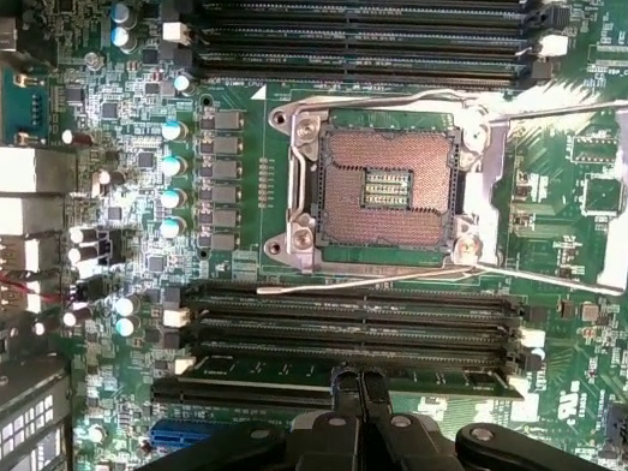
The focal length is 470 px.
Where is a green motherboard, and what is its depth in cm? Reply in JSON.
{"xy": [590, 194], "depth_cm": 20.0}
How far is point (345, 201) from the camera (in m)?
0.203
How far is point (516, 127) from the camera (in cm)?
19.8
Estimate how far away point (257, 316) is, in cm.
20.9
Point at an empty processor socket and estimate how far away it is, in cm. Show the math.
Pixel: (386, 188)
Opposite edges: (318, 187), (461, 191)
Apparent size = sqrt((461 - 318)^2 + (191 - 187)^2) = 143 px
Real size ≈ 6.1 cm
Distance = focal length * real size / apparent size = 470 * 6.1 / 143 = 20.0 cm
